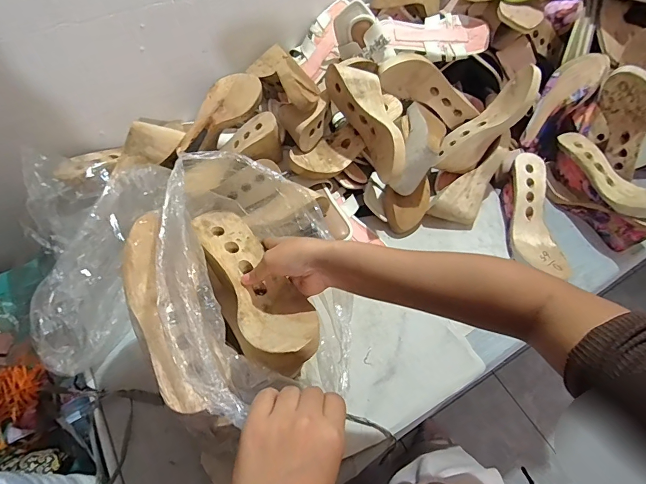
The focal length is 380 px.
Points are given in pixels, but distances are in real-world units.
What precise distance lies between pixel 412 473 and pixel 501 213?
0.490 m

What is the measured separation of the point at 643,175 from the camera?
2.546ft

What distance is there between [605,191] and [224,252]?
656mm

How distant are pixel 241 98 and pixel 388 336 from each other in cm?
49.1

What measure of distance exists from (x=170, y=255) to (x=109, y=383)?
0.318m

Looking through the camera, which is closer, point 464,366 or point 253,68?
point 464,366

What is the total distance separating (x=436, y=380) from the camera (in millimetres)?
568

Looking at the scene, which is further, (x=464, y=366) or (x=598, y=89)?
(x=598, y=89)

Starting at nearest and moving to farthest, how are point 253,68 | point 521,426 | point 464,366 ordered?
point 464,366 < point 253,68 < point 521,426

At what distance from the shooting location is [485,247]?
697 mm

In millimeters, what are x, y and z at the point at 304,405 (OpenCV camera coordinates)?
(-13, 120, 284)

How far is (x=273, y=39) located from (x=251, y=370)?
2.100 feet

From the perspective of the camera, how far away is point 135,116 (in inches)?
28.88

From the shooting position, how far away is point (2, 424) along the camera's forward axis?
0.644m

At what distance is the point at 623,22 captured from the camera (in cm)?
76.0

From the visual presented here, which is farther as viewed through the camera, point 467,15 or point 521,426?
point 521,426

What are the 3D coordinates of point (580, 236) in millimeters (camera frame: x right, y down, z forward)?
(493, -11, 710)

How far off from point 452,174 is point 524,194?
0.136 metres

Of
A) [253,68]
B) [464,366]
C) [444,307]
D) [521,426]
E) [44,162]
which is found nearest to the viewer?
[444,307]

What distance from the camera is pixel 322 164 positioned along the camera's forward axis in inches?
26.95

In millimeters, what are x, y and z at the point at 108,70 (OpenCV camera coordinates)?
(-357, -288, 664)

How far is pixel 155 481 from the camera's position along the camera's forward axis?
0.495 metres

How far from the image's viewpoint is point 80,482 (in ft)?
1.615
